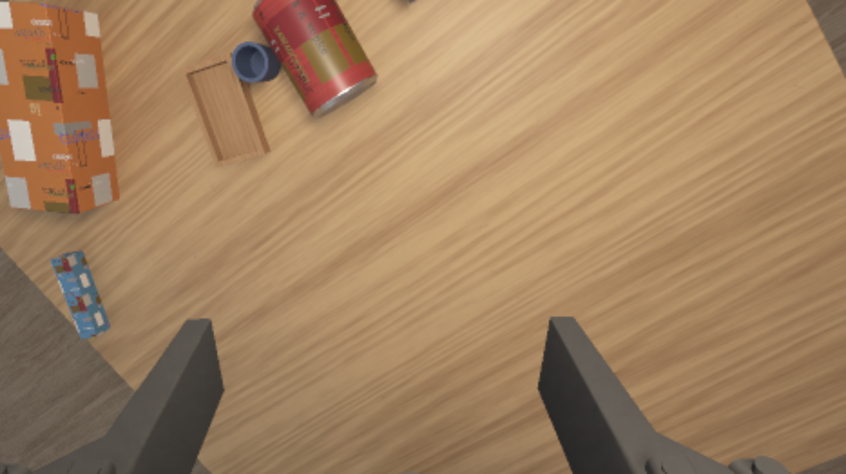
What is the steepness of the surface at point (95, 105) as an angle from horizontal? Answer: About 90°.
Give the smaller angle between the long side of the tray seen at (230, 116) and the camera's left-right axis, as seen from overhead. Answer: About 75°.
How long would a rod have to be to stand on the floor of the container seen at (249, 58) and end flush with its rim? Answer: About 3.7 centimeters.
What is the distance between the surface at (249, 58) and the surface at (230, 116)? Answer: About 6.3 centimeters.
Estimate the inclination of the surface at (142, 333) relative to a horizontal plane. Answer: About 0°.
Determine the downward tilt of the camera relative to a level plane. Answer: About 73°.
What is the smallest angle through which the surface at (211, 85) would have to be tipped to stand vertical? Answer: About 90°.
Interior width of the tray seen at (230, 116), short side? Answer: About 4.7 centimeters.
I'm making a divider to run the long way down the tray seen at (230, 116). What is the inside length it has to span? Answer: About 9.3 centimeters.
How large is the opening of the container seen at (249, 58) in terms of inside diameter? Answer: About 3.0 centimeters.
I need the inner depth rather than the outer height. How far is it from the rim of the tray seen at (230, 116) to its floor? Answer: About 1.3 centimeters.
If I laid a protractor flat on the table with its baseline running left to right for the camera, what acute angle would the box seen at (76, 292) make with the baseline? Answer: About 81°.
